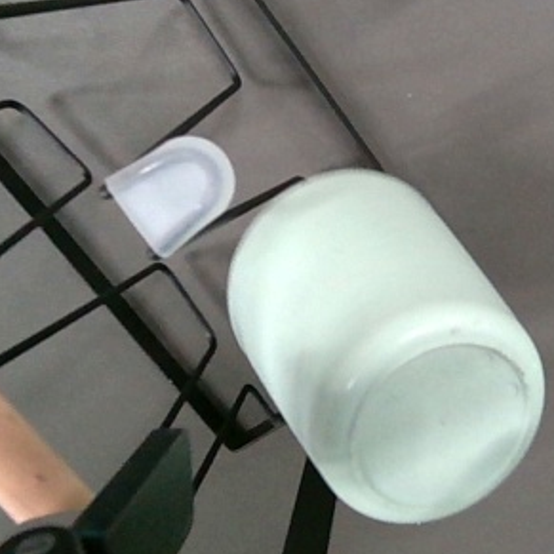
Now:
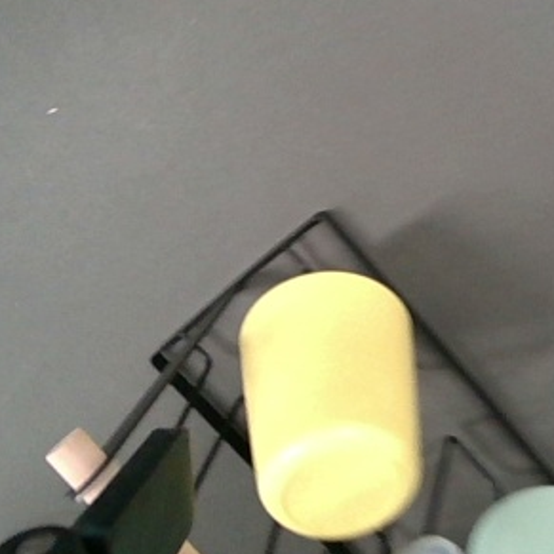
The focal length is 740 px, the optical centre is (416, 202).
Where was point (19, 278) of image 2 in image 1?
out of view
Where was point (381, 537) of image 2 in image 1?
[206, 327]
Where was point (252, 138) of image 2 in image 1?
out of view
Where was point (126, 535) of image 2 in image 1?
on the gripper
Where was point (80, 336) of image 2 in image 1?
out of view
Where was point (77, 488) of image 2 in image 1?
out of view
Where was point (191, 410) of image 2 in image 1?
out of view
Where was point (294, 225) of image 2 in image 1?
out of view
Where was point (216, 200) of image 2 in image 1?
out of view
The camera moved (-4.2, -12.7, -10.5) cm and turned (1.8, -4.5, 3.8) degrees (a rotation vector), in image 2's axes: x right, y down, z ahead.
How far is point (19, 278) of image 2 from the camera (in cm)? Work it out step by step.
In image 1: out of view, so can't triangulate
Estimated depth ≈ 41.0 cm
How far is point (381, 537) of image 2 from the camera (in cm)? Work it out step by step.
In image 1: (206, 327)
Lens distortion: small
Corrected for the turn = (206, 327) rotated by (-1.8, 4.5, -3.8) degrees = (276, 360)
Shift in y = 360 − 537 = -177 px
Pixels from centre = 360 − 202 = 158 px
Depth = (focal length × move down − pixels from centre × move ahead) ÷ shift = (740 × (-12.7) − 158 × (-10.5)) ÷ (-177) = (-9398 − (-1659)) ÷ (-177) = -7739 ÷ (-177) = 43.7 cm
